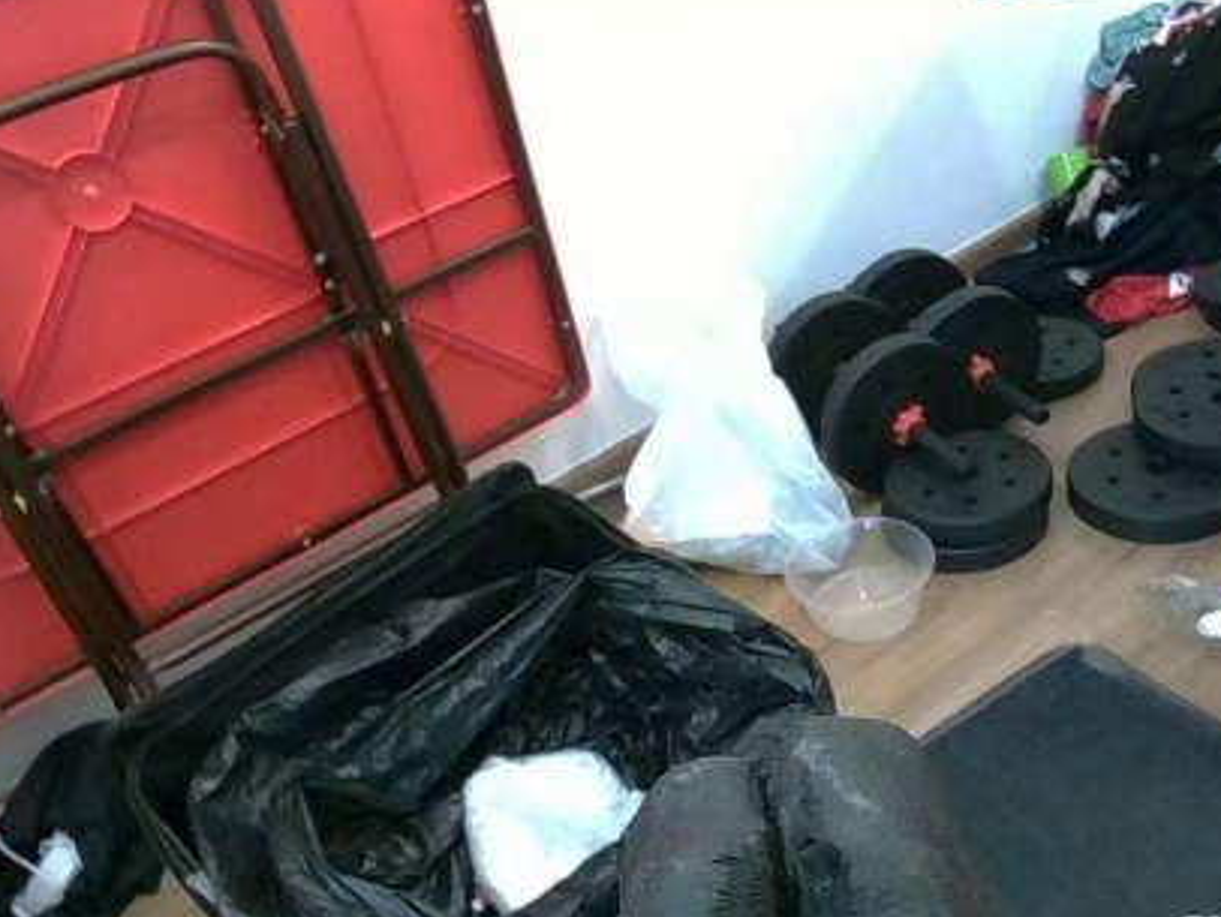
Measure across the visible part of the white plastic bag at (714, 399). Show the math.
Physical size ≈ 30.9 cm
Edges: (696, 303), (748, 569)
Size in the image = √((748 − 696)² + (569 − 303)²) = 271 px
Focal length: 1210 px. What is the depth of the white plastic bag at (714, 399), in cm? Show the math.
Depth = focal length × physical size ÷ size in the image = 1210 × 30.9 ÷ 271 = 138.0 cm
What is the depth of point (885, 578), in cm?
131.4
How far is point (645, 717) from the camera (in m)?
1.070
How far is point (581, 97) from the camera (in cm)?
127.3
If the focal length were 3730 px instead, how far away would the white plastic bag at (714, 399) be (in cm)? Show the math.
Depth = focal length × physical size ÷ size in the image = 3730 × 30.9 ÷ 271 = 425.3 cm
